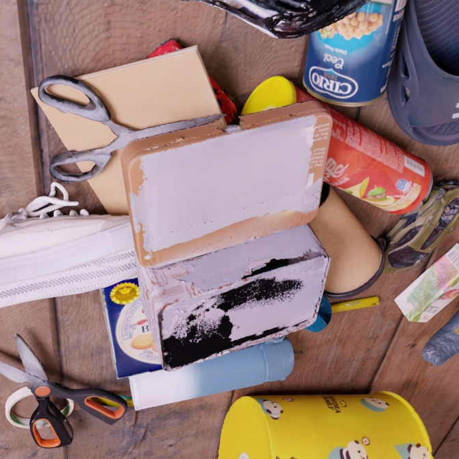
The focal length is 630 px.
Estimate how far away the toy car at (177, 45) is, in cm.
56.2
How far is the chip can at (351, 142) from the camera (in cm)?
63.0
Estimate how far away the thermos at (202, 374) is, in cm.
83.5
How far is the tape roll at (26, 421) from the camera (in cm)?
82.5
